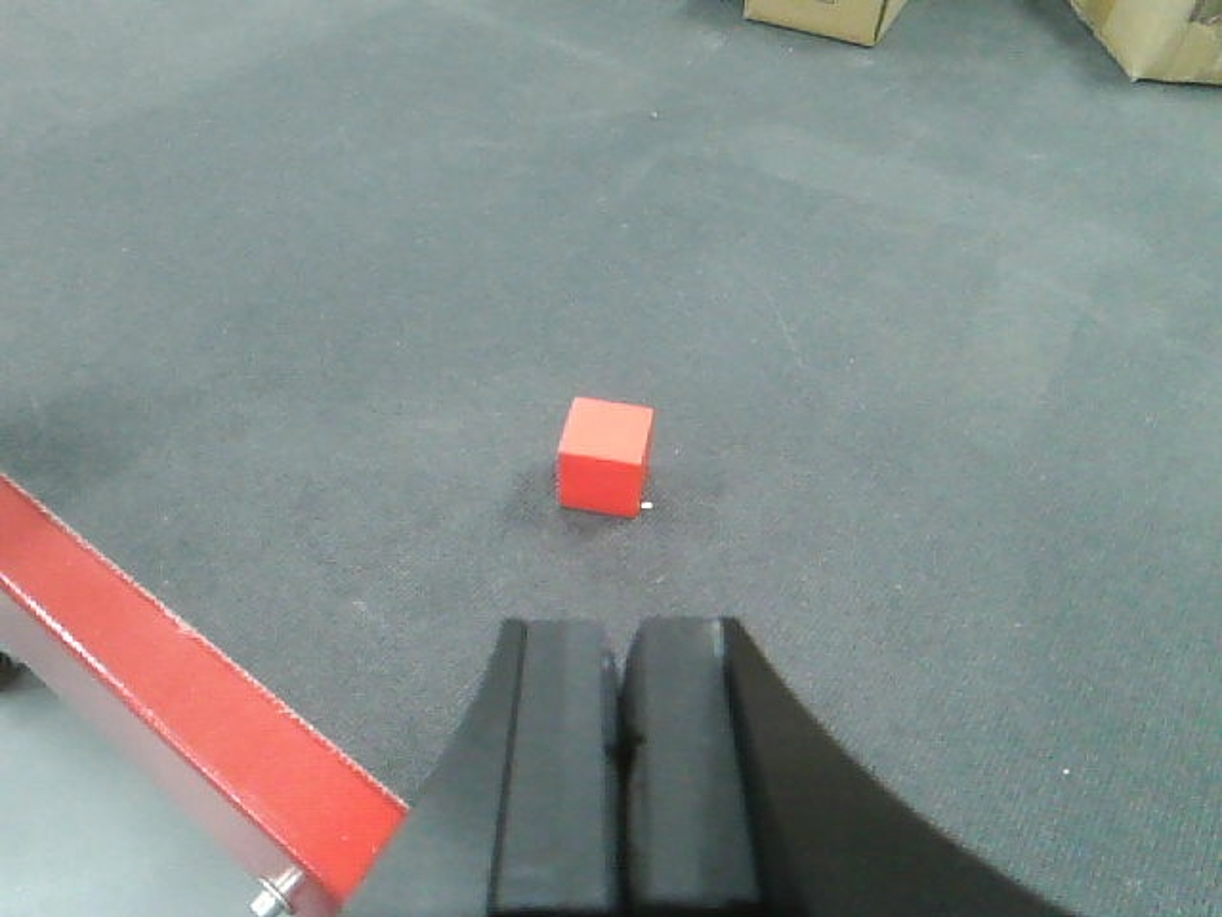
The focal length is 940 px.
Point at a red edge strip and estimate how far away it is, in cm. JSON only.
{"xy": [277, 793], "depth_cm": 30.9}
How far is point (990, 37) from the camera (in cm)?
78.0
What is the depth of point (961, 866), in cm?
7.3
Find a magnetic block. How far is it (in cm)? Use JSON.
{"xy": [608, 434], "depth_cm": 38.7}
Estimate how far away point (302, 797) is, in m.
0.308
